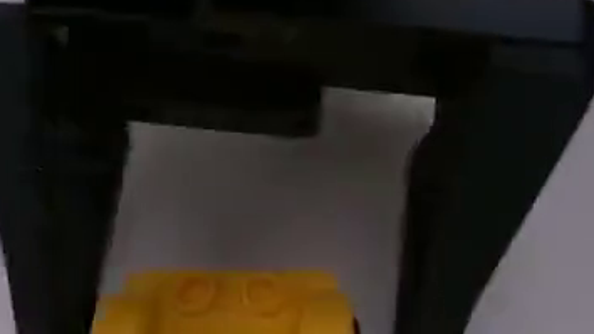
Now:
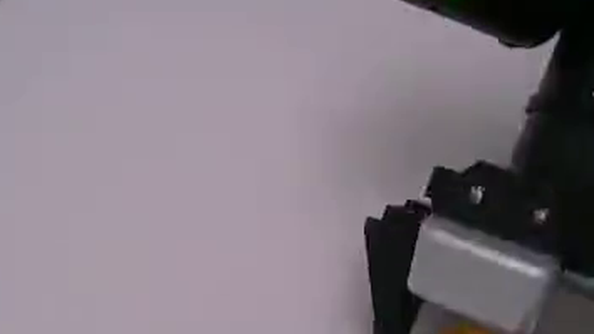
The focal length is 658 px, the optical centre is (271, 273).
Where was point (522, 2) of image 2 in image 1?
moved
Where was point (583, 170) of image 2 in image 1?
out of view
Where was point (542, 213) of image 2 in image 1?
moved
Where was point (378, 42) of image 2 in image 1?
out of view
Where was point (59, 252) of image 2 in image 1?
out of view
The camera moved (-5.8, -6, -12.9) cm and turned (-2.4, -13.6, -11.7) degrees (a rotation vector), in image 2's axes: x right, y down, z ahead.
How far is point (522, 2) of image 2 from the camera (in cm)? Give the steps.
In image 1: it moved, so can't triangulate
Depth by eye ≈ 21.6 cm
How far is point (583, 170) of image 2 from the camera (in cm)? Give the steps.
In image 1: out of view, so can't triangulate
Depth by eye ≈ 22.6 cm
